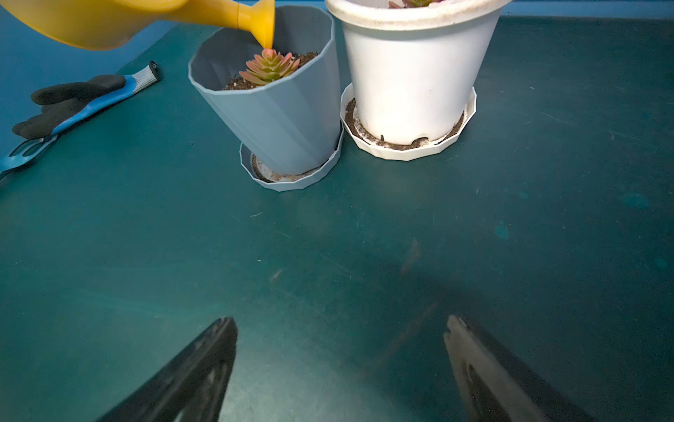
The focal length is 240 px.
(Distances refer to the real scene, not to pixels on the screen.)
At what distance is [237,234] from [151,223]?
130 millimetres

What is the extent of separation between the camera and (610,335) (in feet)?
0.586

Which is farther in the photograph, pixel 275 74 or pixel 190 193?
pixel 190 193

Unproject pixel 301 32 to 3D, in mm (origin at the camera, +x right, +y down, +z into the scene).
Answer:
(-38, -182, 268)

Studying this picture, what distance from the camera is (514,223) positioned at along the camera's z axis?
23.2 cm

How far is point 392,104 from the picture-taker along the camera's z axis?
24.5 cm

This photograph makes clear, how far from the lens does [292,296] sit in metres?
0.232

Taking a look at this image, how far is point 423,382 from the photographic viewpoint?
183mm

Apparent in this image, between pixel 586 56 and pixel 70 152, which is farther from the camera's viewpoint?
pixel 70 152

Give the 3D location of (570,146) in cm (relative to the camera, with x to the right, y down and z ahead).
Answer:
(26.5, -6.0, 26.5)

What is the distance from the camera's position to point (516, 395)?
0.060 m

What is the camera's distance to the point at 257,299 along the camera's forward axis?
23.7cm

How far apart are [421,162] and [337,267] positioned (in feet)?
0.510

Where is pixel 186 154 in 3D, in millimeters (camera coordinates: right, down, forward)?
(-232, -71, 366)

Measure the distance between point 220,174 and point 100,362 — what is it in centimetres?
22.1

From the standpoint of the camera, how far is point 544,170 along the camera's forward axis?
10.04 inches

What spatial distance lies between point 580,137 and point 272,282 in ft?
1.230

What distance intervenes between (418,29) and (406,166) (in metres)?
0.137

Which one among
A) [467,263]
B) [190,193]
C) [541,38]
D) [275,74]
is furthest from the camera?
[541,38]

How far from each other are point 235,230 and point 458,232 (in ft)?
0.812

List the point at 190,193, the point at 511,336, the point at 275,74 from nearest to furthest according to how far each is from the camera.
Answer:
the point at 511,336 → the point at 275,74 → the point at 190,193

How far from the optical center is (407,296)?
0.215m

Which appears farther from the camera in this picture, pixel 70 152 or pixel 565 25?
pixel 70 152
